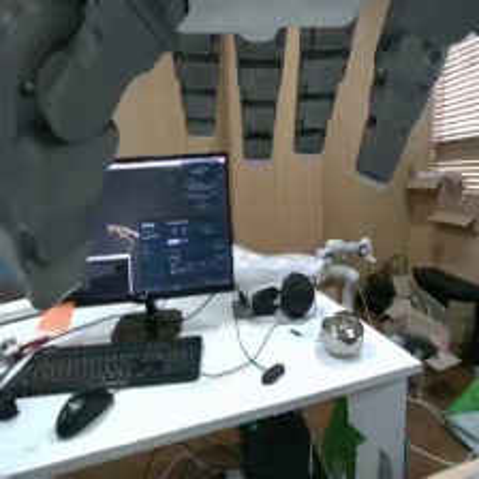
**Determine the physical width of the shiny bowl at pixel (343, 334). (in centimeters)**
10.8

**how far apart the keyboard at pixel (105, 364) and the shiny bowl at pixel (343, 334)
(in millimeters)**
602

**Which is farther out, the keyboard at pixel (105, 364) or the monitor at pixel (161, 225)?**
monitor

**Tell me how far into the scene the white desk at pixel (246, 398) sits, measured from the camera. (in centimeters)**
61.9

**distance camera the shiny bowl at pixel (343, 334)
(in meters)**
0.752

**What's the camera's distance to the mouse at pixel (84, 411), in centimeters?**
56.2

